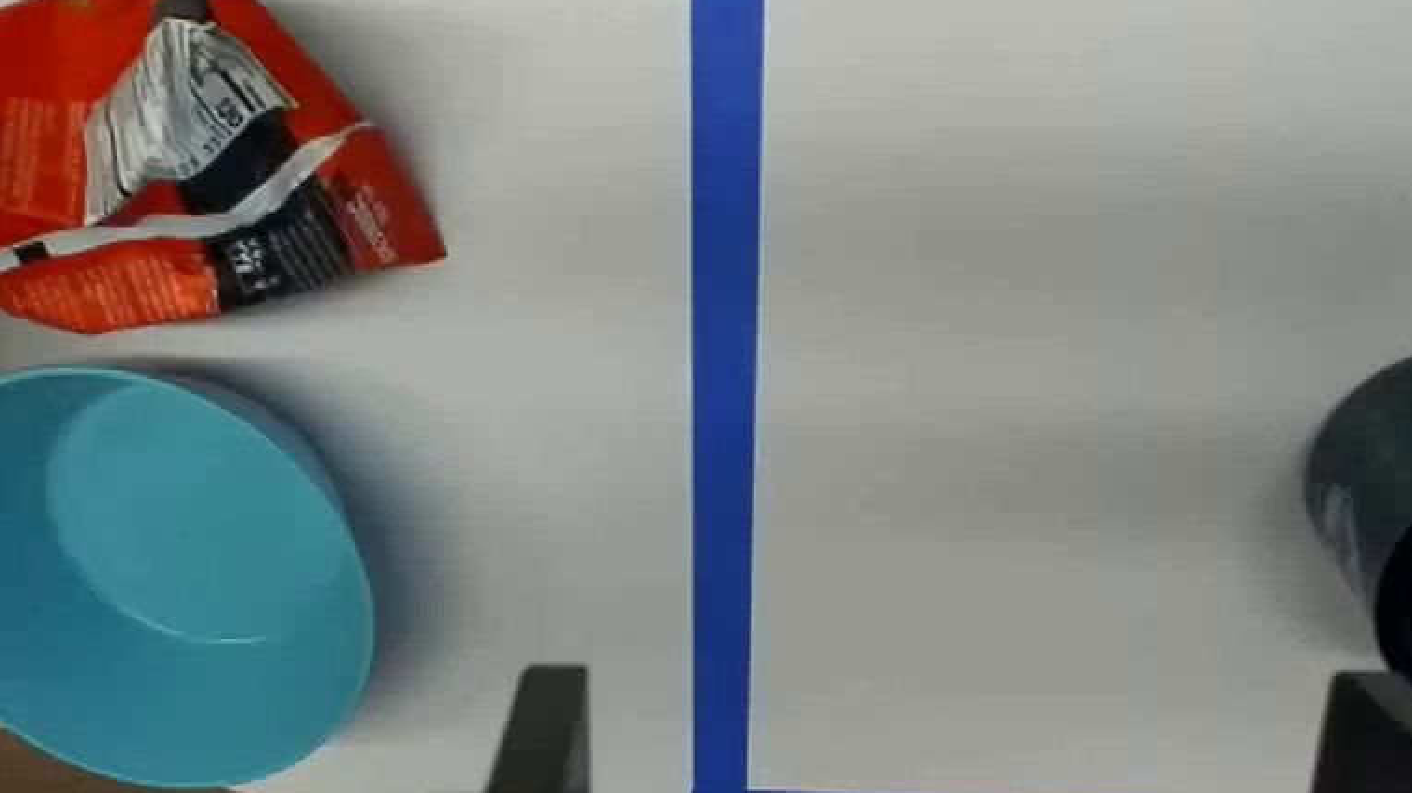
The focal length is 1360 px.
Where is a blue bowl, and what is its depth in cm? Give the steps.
Pixel: (132, 578)
Edges: (104, 773), (162, 378)
Span in pixels = √((162 - 104)² + (773 - 378)²) = 399 px
Real span ≈ 15.9 cm
Distance from the camera = focal length × real span / span in pixels = 1360 × 15.9 / 399 = 54.2 cm
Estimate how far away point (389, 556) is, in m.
0.551
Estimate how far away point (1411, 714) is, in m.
0.142
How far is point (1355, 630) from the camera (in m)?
0.532
